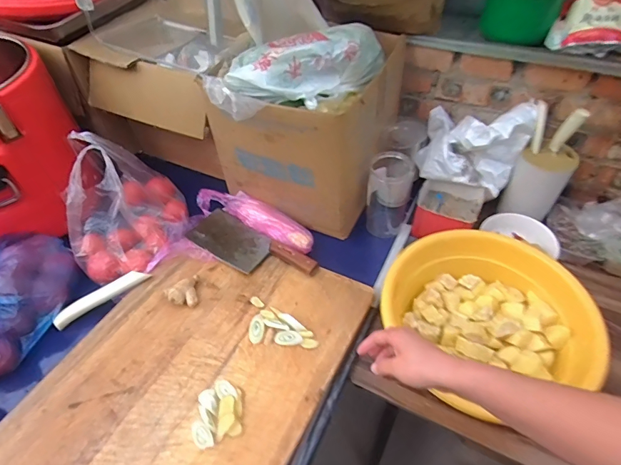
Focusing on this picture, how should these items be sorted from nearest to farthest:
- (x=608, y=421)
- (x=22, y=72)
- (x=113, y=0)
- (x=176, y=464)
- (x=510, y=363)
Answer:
1. (x=608, y=421)
2. (x=176, y=464)
3. (x=510, y=363)
4. (x=22, y=72)
5. (x=113, y=0)

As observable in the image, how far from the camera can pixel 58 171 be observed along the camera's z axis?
2.928 feet

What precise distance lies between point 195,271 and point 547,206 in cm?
78.8

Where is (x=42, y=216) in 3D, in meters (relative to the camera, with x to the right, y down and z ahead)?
(-0.600, -0.036, 0.898)

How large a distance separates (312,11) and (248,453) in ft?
2.465

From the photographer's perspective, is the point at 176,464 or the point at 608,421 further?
the point at 176,464

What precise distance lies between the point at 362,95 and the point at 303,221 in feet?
1.040

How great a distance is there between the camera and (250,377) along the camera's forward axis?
68.4 centimetres

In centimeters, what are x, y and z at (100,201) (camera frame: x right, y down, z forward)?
(-45.4, -6.7, 86.7)

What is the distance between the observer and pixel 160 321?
0.761 meters

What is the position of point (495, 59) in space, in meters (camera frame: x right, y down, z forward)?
(0.369, -0.346, 0.801)

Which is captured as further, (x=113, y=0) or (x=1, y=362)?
(x=113, y=0)

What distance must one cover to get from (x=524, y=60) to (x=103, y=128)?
968 mm

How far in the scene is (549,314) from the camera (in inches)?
28.93

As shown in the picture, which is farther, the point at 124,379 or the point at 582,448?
the point at 124,379

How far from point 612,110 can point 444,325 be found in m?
0.541

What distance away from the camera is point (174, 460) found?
606 mm

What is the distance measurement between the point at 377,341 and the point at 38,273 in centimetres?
66.8

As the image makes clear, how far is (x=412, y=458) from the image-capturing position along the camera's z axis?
1258 millimetres

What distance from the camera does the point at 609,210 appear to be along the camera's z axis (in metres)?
0.863

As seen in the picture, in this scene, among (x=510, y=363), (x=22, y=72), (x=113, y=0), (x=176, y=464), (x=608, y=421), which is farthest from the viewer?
(x=113, y=0)

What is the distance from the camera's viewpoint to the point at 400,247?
861 millimetres

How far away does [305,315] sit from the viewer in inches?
30.08
